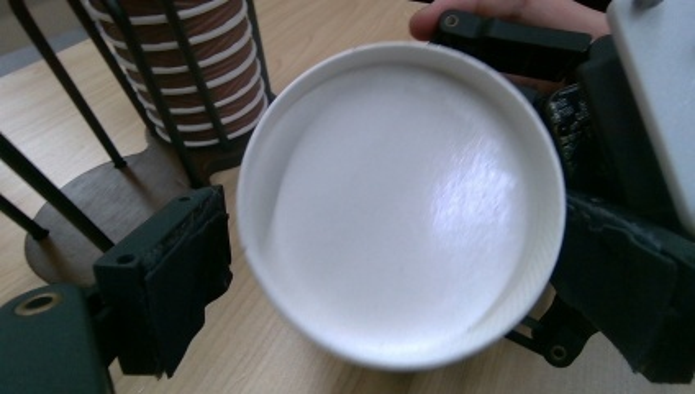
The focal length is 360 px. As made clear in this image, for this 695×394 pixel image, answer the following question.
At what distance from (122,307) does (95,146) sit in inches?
11.03

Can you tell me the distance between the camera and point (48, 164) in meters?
0.27

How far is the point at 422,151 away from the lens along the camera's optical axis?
0.08 m

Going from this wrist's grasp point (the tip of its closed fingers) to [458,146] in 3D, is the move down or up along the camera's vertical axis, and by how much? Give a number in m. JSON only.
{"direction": "up", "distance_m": 0.019}

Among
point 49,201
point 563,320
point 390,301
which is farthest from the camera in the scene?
point 49,201

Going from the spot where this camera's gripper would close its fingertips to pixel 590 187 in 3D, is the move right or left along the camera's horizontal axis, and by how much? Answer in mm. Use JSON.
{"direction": "right", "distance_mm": 65}

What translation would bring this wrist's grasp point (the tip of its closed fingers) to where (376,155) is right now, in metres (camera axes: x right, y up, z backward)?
(-0.003, 0.017, 0.032)

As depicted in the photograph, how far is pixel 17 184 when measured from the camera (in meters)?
0.26

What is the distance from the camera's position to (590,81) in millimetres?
92

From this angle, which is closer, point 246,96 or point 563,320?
point 563,320

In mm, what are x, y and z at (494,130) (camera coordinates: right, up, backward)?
(33, 15, -79)

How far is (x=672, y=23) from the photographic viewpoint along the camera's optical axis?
0.259 ft

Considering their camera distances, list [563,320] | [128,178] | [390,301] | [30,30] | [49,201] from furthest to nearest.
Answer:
1. [128,178]
2. [30,30]
3. [49,201]
4. [563,320]
5. [390,301]

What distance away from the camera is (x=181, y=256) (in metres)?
0.07

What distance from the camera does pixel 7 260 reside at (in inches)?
8.34

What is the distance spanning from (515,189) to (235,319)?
0.16m

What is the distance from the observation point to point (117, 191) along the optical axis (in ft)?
0.75

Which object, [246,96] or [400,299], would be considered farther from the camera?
[246,96]

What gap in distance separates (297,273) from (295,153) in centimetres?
2.8

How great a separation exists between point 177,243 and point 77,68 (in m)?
0.42

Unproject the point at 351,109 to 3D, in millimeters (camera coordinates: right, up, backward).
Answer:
(1, 21, -84)

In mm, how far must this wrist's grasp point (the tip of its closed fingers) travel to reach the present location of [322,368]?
91

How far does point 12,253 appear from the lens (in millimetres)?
215

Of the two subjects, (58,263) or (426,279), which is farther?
(58,263)

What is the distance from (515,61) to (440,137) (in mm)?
77

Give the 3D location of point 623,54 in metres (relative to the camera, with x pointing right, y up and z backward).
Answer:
(0.064, 0.033, -0.082)

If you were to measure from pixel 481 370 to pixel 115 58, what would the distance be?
272mm
